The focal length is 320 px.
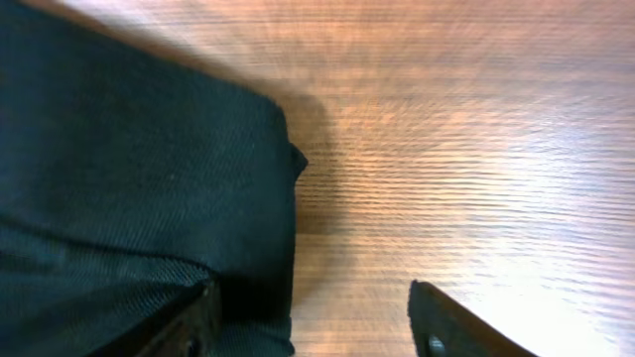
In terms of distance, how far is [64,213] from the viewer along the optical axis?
0.120 metres

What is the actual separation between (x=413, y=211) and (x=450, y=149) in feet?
0.087

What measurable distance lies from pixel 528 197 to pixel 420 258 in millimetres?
45

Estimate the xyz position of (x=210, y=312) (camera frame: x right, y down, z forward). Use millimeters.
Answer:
(-29, 38, 89)

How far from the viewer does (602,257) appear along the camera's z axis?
0.390 ft

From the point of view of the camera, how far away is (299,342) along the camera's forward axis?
13.1 centimetres

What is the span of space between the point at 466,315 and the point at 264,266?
68 millimetres

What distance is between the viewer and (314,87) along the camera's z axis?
0.377 feet

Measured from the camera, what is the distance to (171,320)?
0.065 meters

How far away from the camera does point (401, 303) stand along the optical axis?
12.6 cm

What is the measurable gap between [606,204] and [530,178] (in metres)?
0.029

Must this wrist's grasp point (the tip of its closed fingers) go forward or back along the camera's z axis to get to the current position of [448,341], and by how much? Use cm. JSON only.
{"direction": "back", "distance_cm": 2.3}

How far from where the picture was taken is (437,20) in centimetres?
10.9

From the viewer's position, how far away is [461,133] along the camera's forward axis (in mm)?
115

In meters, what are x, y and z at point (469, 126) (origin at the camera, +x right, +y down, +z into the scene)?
(0.055, -0.018, 0.114)

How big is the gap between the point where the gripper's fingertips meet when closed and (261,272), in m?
0.027

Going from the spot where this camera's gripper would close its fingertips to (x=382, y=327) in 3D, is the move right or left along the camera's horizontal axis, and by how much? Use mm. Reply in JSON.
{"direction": "right", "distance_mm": 27}

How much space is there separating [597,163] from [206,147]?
0.457ft

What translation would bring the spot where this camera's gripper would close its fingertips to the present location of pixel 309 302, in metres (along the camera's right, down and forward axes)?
(-0.002, 0.015, 0.034)

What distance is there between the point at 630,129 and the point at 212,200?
0.488 ft

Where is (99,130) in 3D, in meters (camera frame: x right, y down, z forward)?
(-0.078, -0.017, 0.117)

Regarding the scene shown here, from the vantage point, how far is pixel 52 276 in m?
0.121
